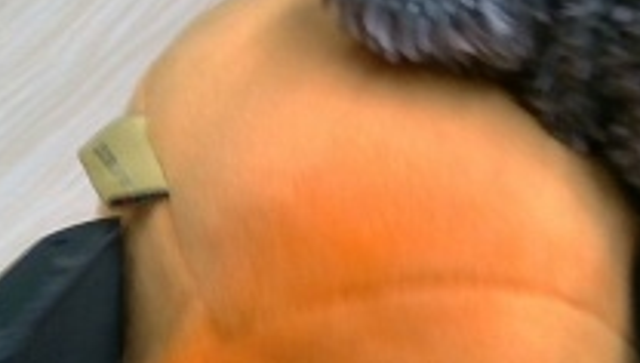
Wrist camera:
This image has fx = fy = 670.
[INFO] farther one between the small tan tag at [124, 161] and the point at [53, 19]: point at [53, 19]
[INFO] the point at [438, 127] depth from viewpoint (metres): 0.090
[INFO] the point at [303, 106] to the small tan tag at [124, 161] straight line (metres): 0.025
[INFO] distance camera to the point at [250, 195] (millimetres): 85
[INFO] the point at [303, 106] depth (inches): 3.7
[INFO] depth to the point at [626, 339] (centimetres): 8.2
